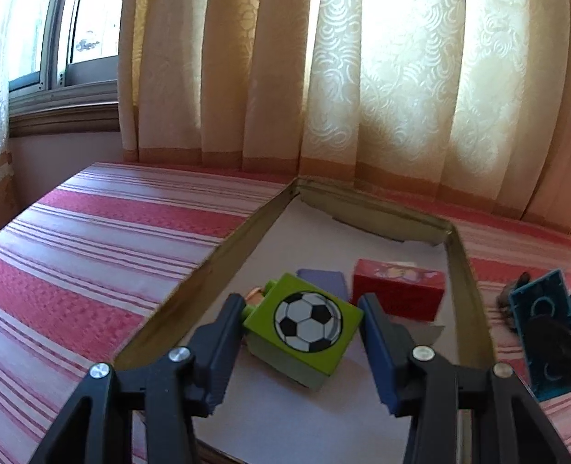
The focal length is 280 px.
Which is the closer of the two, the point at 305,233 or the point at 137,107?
The point at 305,233 is nearer the lens.

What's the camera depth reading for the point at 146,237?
Depth: 27.1 centimetres.

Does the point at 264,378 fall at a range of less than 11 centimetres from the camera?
no

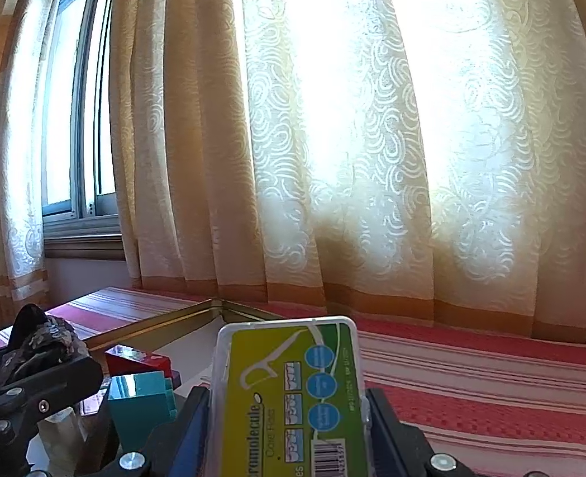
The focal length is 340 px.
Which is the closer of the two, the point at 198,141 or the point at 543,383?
The point at 543,383 is nearer the lens.

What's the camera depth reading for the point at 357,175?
Depth: 46.6 centimetres.

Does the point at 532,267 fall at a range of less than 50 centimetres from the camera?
yes

